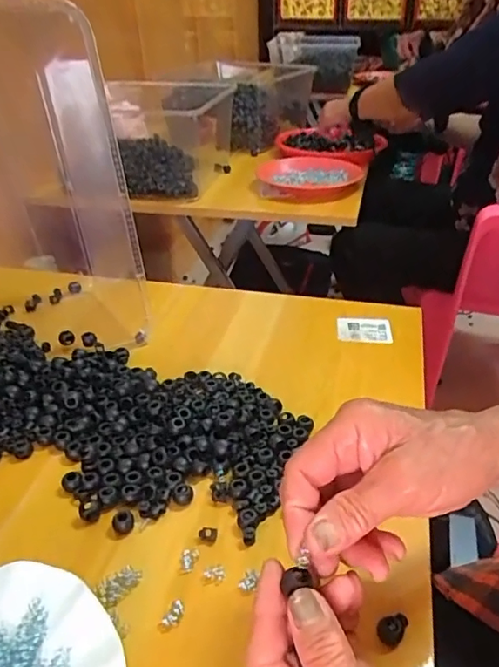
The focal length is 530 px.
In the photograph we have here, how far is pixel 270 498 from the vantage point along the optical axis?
15.24 inches

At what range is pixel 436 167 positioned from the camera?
1733 millimetres

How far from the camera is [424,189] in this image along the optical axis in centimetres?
142.6

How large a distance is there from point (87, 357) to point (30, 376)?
0.181 feet

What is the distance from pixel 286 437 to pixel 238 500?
0.07 meters

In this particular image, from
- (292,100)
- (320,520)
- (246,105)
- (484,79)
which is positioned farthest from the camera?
(292,100)

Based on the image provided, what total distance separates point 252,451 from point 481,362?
45.18 inches

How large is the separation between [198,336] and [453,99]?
63.3 cm

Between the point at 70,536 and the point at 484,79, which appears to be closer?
the point at 70,536

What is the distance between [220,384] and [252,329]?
13.8 cm

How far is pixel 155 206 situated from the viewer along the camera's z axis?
0.95 meters

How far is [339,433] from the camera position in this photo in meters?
0.27

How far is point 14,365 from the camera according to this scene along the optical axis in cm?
50.9

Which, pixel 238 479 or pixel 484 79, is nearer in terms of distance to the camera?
pixel 238 479

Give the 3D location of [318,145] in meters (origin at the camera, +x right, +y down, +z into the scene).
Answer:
(0.154, -0.411, 1.219)

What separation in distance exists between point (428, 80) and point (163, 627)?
906mm

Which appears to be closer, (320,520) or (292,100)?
(320,520)

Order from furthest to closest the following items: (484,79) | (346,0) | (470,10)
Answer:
(346,0)
(470,10)
(484,79)

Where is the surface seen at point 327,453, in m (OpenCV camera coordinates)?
(0.041, 0.062, 0.269)

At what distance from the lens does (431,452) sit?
0.26 m

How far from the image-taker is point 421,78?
2.973ft

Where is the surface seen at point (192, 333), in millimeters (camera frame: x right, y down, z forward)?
(-65, 2, 622)

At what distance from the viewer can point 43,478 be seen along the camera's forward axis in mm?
420
